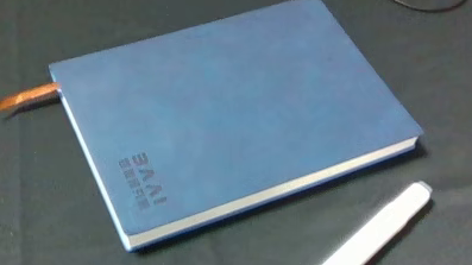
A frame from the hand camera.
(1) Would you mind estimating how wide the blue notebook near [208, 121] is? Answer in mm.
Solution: approx. 207 millimetres
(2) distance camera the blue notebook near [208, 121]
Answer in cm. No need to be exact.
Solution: approx. 47 centimetres
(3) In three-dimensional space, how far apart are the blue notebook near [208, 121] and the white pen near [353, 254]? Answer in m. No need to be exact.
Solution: approx. 0.13 metres
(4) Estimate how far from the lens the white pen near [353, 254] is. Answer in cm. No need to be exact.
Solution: approx. 43 centimetres
